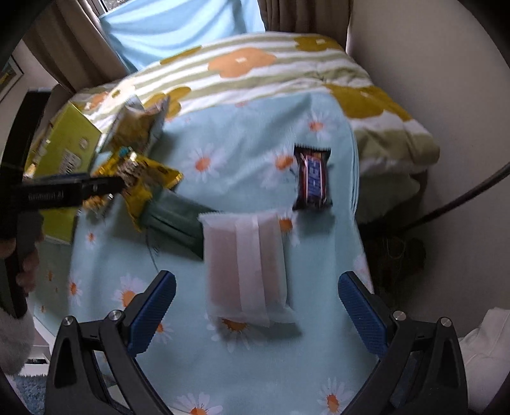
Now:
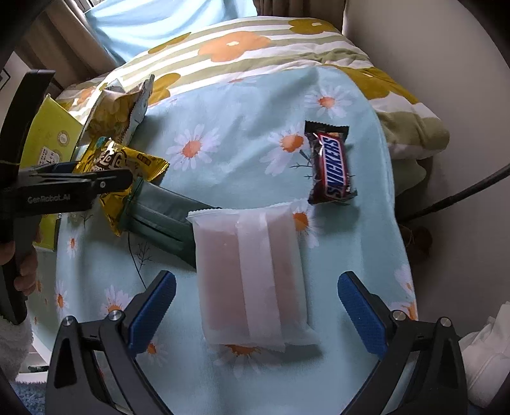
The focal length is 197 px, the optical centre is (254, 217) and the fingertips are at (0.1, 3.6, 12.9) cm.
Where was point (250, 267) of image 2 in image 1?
[244, 257]
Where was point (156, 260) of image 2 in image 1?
[170, 251]
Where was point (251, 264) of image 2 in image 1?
[245, 255]
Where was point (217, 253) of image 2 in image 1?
[221, 245]
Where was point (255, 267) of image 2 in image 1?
[247, 257]
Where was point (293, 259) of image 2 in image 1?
[277, 252]
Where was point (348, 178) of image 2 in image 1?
[325, 191]
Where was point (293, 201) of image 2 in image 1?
[280, 208]
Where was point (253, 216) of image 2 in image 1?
[248, 218]
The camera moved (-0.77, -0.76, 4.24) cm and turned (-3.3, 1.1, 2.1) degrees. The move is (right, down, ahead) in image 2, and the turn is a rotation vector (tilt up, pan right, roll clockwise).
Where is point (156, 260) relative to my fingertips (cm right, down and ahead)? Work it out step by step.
Match in image 1: (170, 251)
Lens distortion: too large to triangulate
Depth by eye ≈ 15.2 cm
Right of the camera ≈ -8.4 cm
Down from the camera ≈ 3.6 cm
From the fingertips = (right, down, depth) - fingertips = (-8.4, 3.6, 15.2) - (0.1, 3.6, 12.9) = (-8.5, 0.0, 2.3) cm
Between the fingers? no
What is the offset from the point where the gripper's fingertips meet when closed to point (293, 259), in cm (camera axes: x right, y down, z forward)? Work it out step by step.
Match in image 1: (277, 252)
Lens distortion: small
Without the rotation = (277, 252) rotated by (3.3, -1.1, -2.1) degrees = (274, 240)
Parallax in x = 274 - 293 = -19 px
Pixels from centre = 274 - 254 = 20 px
Depth = (focal length * move right - pixels from centre * move ahead) / parallax = (197 * (-0.77) - 20 * 4.24) / (-19) = (-151.69 - 84.8) / (-19) = -236.49 / (-19) = 12.4 cm
Right of the camera = (x - centre x) * depth / focal length = (293 - 254) * 12.4 / 197 = 2.5 cm
Down from the camera = (y - centre y) * depth / focal length = (259 - 217) * 12.4 / 197 = 2.6 cm
From the fingertips = (right, down, depth) - fingertips = (2.5, 2.6, 12.4) - (0.1, 3.6, 12.9) = (2.4, -1.0, -0.5) cm
Between the fingers? maybe
